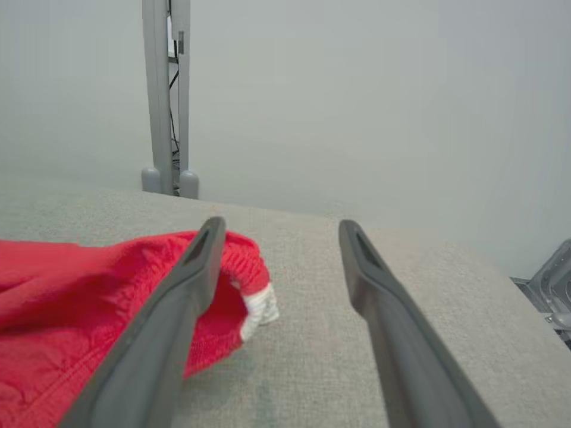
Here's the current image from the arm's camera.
1. Estimate, in the real 3D scene, the distance from the point at x=207, y=53 to the point at x=285, y=320.
467 mm
2. Looking at this photo, what's the depth of the point at x=537, y=65?
500 mm
3. Calculate the distance from the point at x=398, y=110 to the point at x=169, y=185.
480 mm
4. What's the distance from my viewpoint to the point at x=398, y=110?
540 mm
5. From where the camera sits, does the point at x=495, y=405 lie nearer than the point at x=169, y=185? True or false?
true
6. please estimate depth for the point at x=77, y=59
479 mm
7. please estimate depth for the point at x=207, y=53
490 mm
